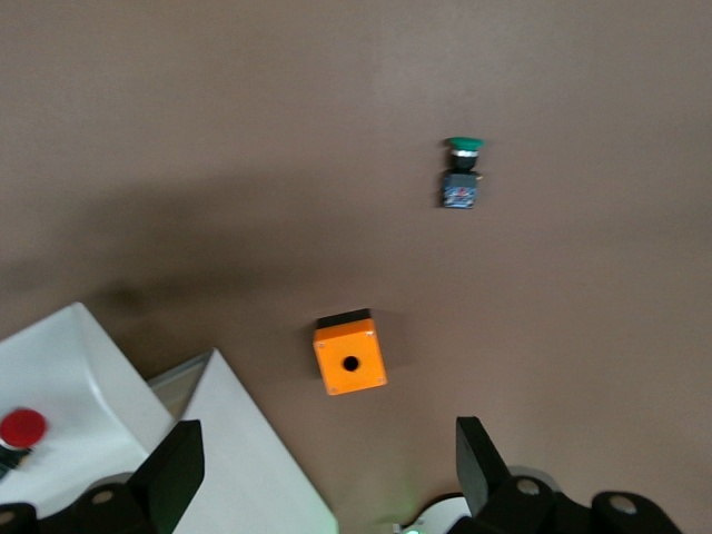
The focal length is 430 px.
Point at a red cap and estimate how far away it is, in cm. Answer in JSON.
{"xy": [23, 427], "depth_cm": 40.5}
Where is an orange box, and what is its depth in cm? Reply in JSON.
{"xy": [347, 349], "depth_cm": 51.2}
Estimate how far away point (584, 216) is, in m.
0.534
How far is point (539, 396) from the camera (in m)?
0.622
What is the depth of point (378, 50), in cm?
46.2
